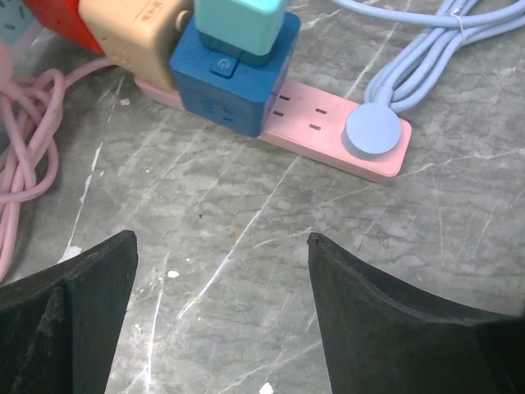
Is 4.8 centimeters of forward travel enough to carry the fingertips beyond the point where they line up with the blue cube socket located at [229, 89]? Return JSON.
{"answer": false}

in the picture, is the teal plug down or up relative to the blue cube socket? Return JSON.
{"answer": "up"}

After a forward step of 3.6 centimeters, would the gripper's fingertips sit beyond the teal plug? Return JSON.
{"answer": false}

